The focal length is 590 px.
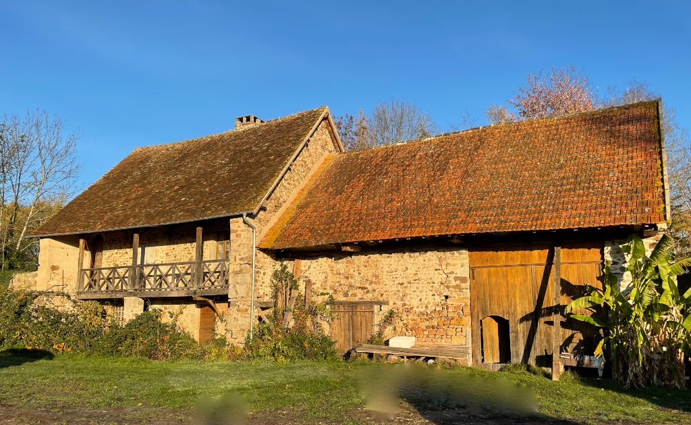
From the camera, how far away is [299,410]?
28.4 feet

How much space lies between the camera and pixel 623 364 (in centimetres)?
1120

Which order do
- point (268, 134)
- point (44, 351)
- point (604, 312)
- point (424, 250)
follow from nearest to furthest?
point (604, 312) < point (424, 250) < point (44, 351) < point (268, 134)

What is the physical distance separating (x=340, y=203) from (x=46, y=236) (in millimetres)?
9960

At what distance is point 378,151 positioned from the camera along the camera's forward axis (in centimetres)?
1855

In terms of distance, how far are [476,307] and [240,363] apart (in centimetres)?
569

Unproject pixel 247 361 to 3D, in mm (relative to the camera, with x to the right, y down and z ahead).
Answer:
(-2371, 3626, 14266)

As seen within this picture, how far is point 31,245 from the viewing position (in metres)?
29.3

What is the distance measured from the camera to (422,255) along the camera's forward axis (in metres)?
13.8

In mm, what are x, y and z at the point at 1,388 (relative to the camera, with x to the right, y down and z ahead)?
(-6211, 3163, 10578)

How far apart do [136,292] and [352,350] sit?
699 cm

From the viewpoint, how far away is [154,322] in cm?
1634

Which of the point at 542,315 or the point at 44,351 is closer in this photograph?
the point at 542,315

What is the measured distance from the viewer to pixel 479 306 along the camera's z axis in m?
13.2

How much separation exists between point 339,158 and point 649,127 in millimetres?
9145

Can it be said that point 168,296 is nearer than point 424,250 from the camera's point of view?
No

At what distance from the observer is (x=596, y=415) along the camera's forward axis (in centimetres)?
835

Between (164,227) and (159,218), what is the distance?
1.45m

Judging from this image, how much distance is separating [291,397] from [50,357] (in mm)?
9564

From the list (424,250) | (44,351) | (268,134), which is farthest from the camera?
(268,134)

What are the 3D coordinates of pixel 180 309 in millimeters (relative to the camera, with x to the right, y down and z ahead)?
(-4903, 2868, 17438)

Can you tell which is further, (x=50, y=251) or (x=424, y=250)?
(x=50, y=251)

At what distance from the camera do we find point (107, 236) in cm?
1958
